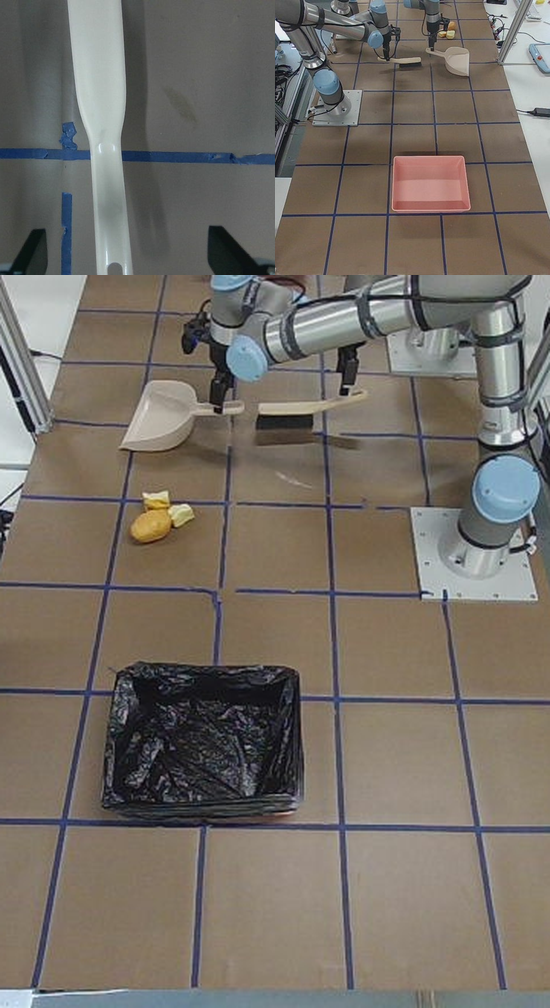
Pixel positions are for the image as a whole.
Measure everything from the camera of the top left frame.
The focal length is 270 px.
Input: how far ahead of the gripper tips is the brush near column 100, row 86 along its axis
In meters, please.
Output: 0.046
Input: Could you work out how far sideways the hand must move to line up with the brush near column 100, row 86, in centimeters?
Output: 1.6 to the left
